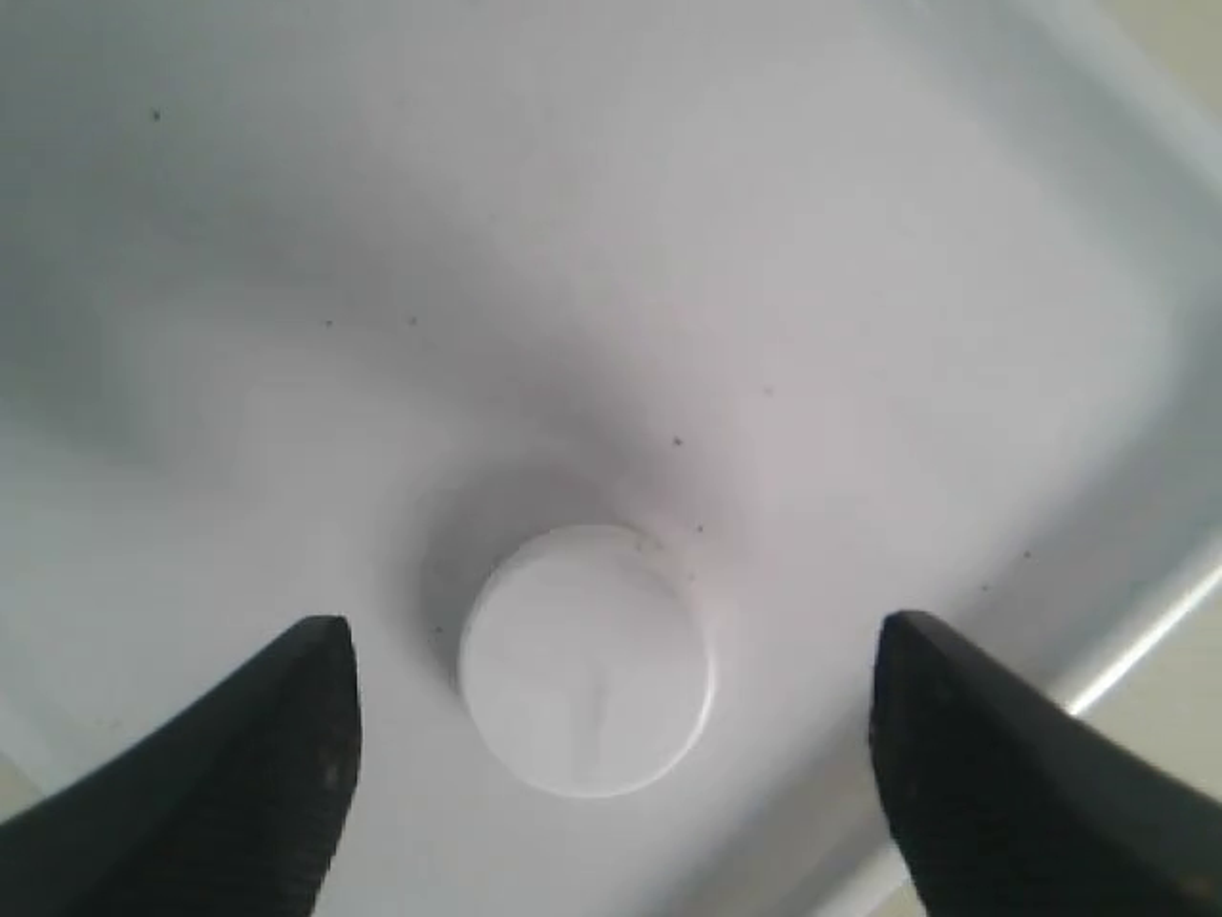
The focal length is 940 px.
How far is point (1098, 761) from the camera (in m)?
0.082
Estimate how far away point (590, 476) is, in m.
0.154
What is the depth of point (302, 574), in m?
0.158
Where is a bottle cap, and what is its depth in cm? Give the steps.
Position in the image: (589, 658)
Endpoints: (514, 553), (659, 778)
Apparent size = sqrt((659 - 514)^2 + (778 - 553)^2) = 268 px
Real size ≈ 4.4 cm
Distance from the camera = focal length * real size / apparent size = 940 * 4.4 / 268 = 15.4 cm
